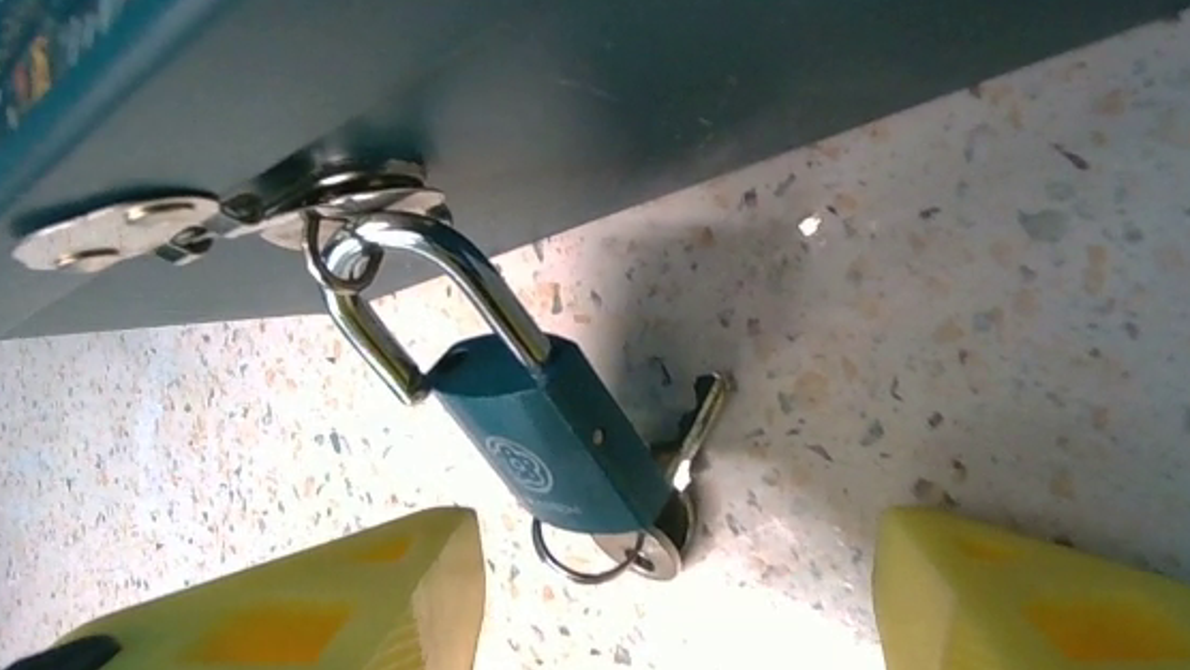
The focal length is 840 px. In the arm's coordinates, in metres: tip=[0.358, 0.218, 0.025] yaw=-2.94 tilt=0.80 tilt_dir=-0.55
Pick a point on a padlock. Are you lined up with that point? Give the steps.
Padlock: at (521, 388)
Spot straight below the gripper: (754, 515)
Offset right in the image ≈ -0.013 m
Offset up in the image ≈ 0.018 m
Image right, in the arm's axes = (cos(yaw), sin(yaw)) = (cos(-2.94), sin(-2.94)) = (-0.980, -0.200)
Image up, in the arm's axes = (-sin(yaw), cos(yaw)) = (0.200, -0.980)
Move = offset right × image right + offset up × image up = -0.013 × (-0.980, -0.200) + 0.018 × (0.200, -0.980) = (0.016, -0.015) m
New position = tip + move = (0.358, 0.218) + (0.016, -0.015) = (0.374, 0.203) m
Length of the move = √(0.016² + (-0.015)²) = 0.022 m
Lined up (within 0.02 m)? 0.022 ≥ 0.02, so no
